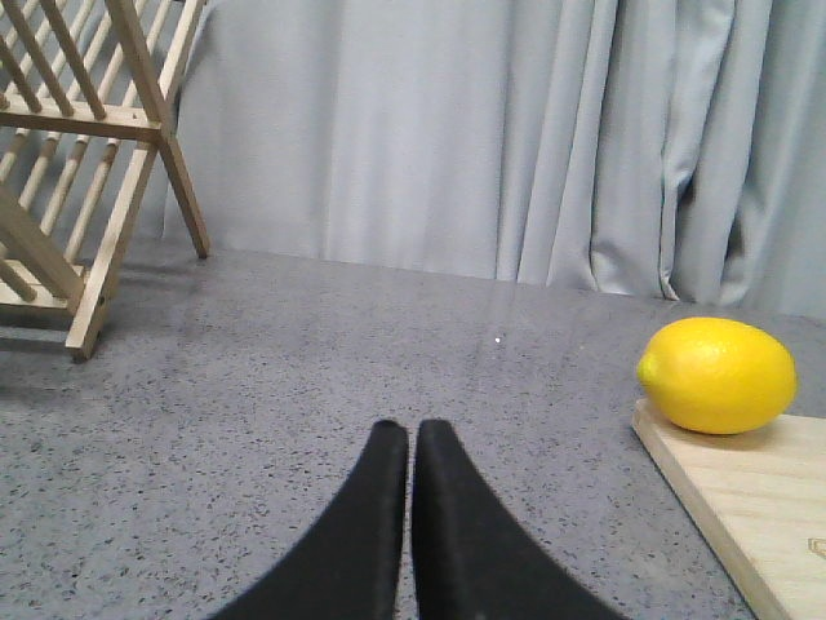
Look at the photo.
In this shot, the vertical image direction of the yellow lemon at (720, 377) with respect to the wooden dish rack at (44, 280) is down.
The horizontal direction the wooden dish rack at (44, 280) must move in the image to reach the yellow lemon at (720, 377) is right.
